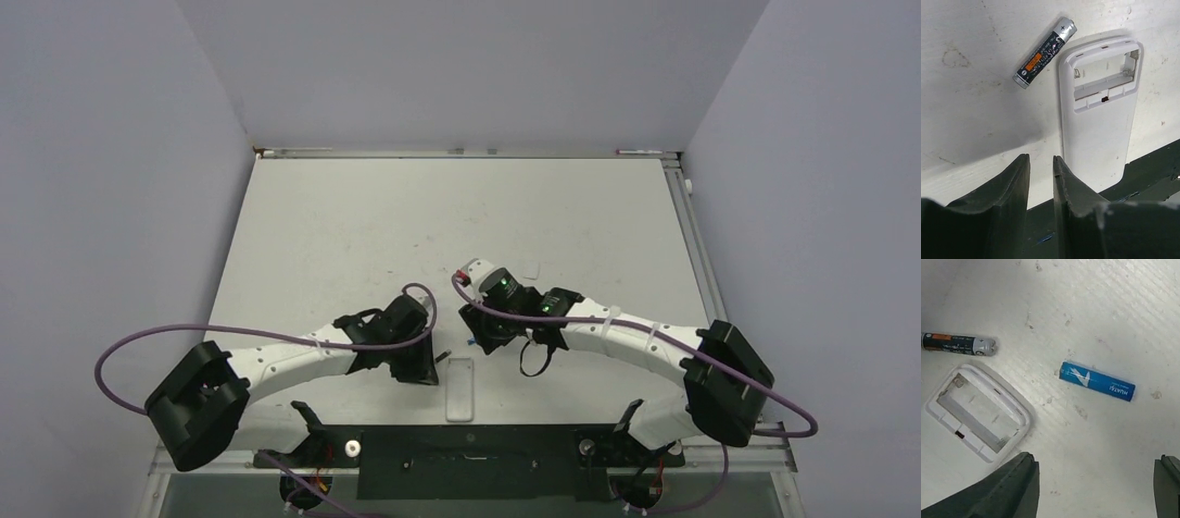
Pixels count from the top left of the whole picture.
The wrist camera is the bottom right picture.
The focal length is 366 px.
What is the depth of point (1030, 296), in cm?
20.0
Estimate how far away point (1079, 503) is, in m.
0.23
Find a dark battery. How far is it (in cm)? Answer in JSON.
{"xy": [956, 343], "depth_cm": 19.9}
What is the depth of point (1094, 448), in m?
0.22
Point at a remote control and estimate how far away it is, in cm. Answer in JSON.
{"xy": [951, 442], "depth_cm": 20.5}
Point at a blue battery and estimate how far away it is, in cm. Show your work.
Pixel: (1097, 381)
Endpoints: (1060, 369), (1133, 393)
Span in pixels = √((1133 − 1060)² + (393 − 369)²) = 77 px
Real span ≈ 4.2 cm
Distance from the camera = focal length × real span / span in pixels = 366 × 4.2 / 77 = 20.0 cm
